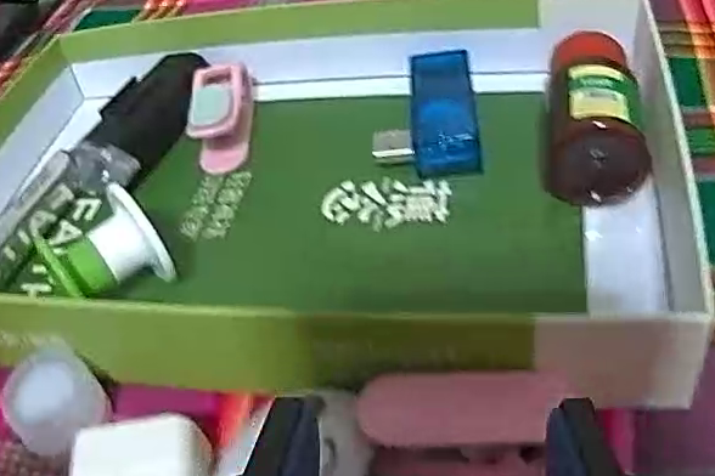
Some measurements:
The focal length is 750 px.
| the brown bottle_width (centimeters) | 2.6 |
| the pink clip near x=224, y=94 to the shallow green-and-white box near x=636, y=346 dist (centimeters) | 16.5 |
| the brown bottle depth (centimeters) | 20.2 |
